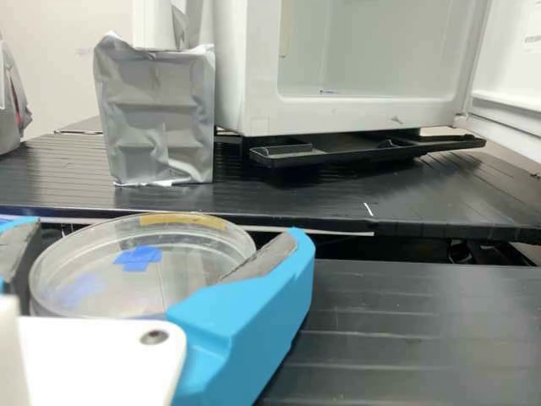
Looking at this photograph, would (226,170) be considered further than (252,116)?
Yes

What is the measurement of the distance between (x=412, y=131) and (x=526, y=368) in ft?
1.246

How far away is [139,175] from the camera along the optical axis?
327 millimetres

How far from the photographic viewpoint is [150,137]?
318 mm

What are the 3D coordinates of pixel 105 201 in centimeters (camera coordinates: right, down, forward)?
(-13.2, -0.1, 29.1)

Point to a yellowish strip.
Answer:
(181, 220)

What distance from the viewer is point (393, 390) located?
121 millimetres

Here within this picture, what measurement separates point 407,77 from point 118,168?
413 millimetres

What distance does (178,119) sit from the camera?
316mm

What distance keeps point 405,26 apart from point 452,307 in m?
0.476

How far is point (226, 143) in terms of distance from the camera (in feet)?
1.627

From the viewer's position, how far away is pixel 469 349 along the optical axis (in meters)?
0.140

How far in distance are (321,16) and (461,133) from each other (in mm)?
313

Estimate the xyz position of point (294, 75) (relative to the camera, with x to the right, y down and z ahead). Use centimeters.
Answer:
(3.6, -22.4, 65.0)

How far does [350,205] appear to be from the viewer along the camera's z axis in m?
0.295

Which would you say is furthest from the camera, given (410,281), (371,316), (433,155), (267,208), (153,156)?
(433,155)

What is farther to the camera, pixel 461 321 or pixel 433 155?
pixel 433 155

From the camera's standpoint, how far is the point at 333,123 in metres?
0.385
